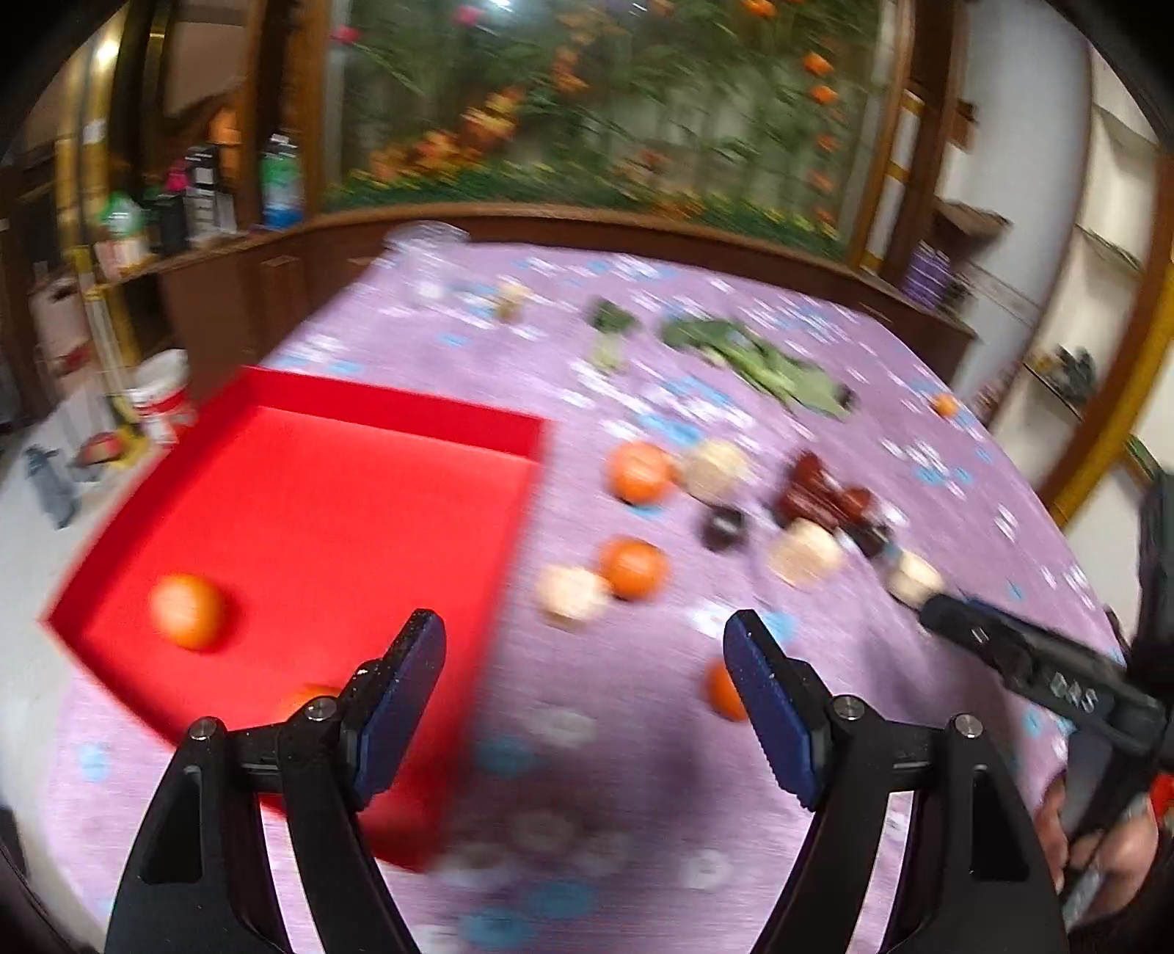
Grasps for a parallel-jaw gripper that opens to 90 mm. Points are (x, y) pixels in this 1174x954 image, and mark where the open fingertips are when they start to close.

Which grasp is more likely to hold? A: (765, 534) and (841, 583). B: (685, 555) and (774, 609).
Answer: A

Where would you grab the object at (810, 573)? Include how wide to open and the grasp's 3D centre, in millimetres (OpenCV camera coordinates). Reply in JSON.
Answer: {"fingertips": [[764, 534], [839, 591]], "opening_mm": 57, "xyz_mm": [123, 39, 234]}

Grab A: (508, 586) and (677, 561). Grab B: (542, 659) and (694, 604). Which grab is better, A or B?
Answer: A

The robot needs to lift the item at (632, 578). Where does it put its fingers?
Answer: [[579, 553], [623, 635]]

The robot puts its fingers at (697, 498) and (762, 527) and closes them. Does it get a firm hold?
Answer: No

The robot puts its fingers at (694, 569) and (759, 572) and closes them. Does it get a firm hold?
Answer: No

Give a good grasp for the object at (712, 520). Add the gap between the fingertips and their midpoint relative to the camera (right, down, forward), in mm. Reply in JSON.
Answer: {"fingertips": [[687, 522], [756, 551]], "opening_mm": 43, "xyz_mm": [76, 24, 244]}

